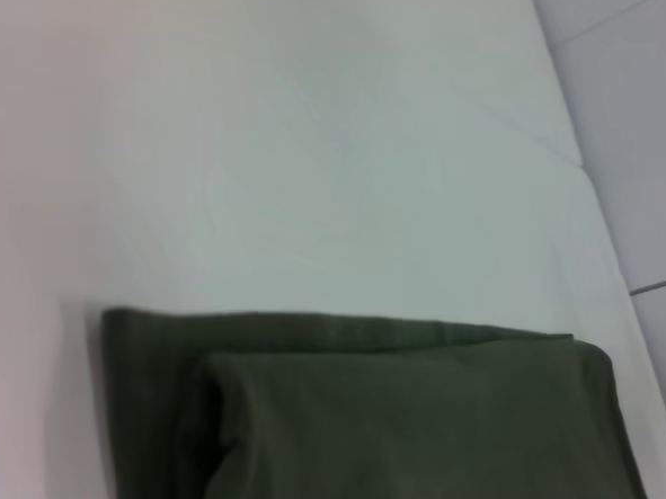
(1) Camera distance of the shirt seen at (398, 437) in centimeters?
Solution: 35.3
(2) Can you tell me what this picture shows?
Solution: A dark green piece of folded cloth lies on a plain, pale surface, with a light grey area with thin lines beyond its edge.
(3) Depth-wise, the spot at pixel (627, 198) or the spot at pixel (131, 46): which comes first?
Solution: spot at pixel (131, 46)
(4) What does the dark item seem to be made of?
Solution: It seems to be made of soft fabric.
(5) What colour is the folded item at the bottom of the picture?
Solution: It is dark green.
